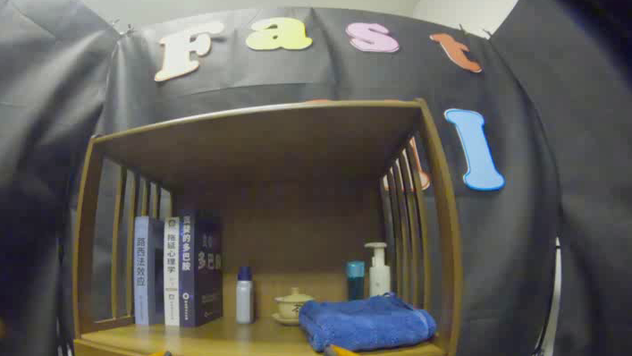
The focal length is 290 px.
Relative to the camera, the small white bottle @ column 245, row 294 sits at a depth of 53.1cm.
The surface at column 449, row 156 has a depth from the camera of 80.2cm.
The Euclidean distance from the small white bottle @ column 245, row 294 to the pump bottle @ column 378, row 268 measures 28.2cm.
Comparing the pump bottle @ column 378, row 268 and the folded blue towel @ column 366, row 323, the smaller distance from the camera belongs to the folded blue towel.
The lidded cup @ column 292, row 304 sits 50.3cm from the camera.
The range from the camera to the surface at column 318, row 105 is 41.7cm.
